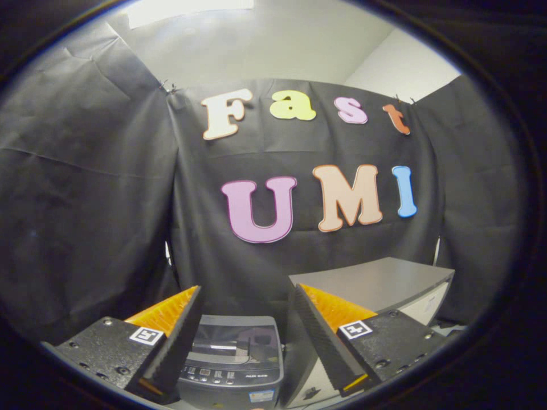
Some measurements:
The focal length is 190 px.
What distance is pixel [327, 185] from the camera at?
A: 25.2 cm
B: 49.0 cm
C: 6.7 cm
D: 13.0 cm
Answer:
B: 49.0 cm
Please give distance of pixel [370, 127] from pixel [247, 199].
A: 32.2 cm
B: 49.9 cm
Answer:
B: 49.9 cm
Relative to the camera, is pixel [370, 127] nearer than pixel [356, 318]?
A: No
B: Yes
Answer:
A: No
For this image, determine the depth of pixel [266, 140].
A: 356.5 cm
B: 186.0 cm
C: 97.1 cm
D: 50.6 cm
Answer:
D: 50.6 cm
